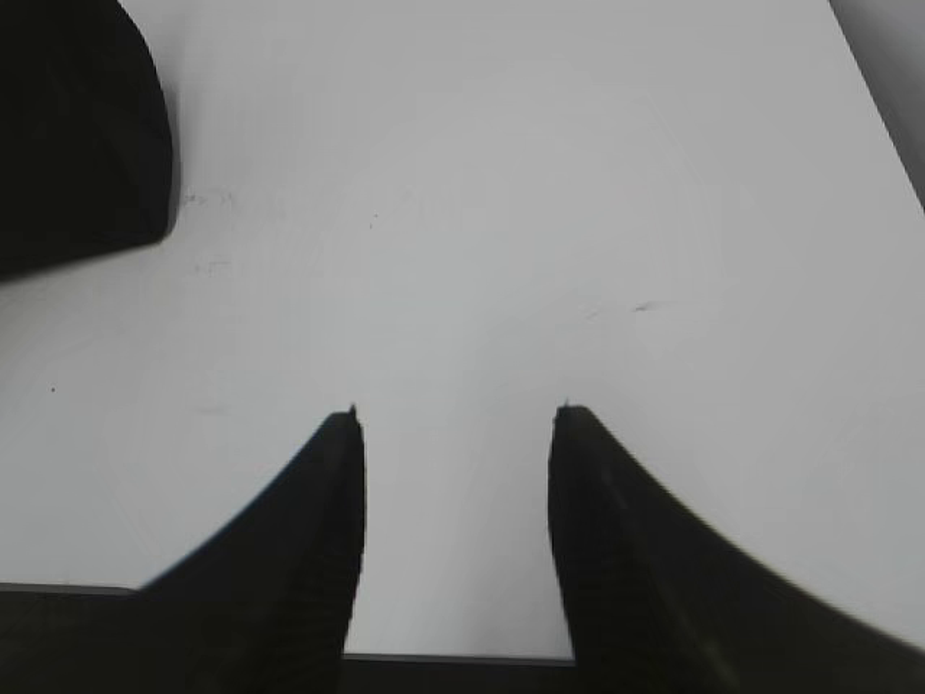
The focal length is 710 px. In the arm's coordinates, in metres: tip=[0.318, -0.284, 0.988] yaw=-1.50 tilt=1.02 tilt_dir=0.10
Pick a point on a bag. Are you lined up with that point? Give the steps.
Bag: pixel (84, 126)
Going straight down, the gripper lands at: (477, 665)
Error right in the image ≈ -0.187 m
Error up in the image ≈ 0.235 m
Image right, in the arm's axes = (cos(yaw), sin(yaw)) = (cos(-1.50), sin(-1.50)) = (0.071, -0.997)
Image up, in the arm's axes = (-sin(yaw), cos(yaw)) = (0.997, 0.071)
Move = error right × image right + error up × image up = -0.187 × (0.071, -0.997) + 0.235 × (0.997, 0.071) = (0.221, 0.203) m
Target = tip + move = (0.318, -0.284) + (0.221, 0.203) = (0.539, -0.081) m
Distance to move = √(0.221² + 0.203²) = 0.300 m
Lined up (within 0.02 m)? 0.300 ≥ 0.02, so no
